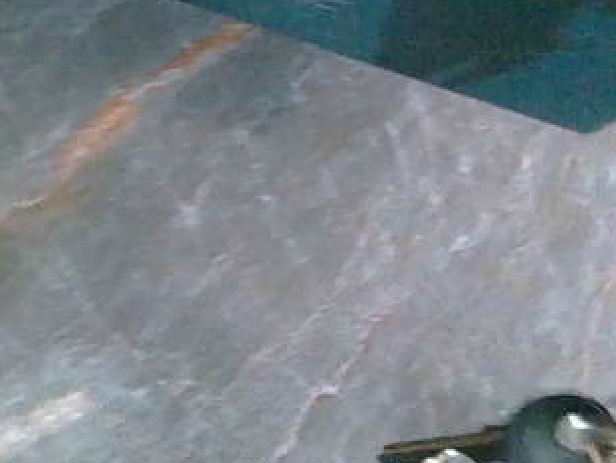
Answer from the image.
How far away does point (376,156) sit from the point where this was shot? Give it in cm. The camera is 19.6 cm from point (376,156).
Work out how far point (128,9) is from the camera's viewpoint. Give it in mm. Depth: 139 mm.
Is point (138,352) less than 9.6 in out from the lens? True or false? True
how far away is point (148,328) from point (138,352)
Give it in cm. Looks like 0.5 cm.
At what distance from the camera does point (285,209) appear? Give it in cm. Estimated at 17.4 cm.
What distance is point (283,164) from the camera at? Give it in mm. I'd estimate 172 mm.
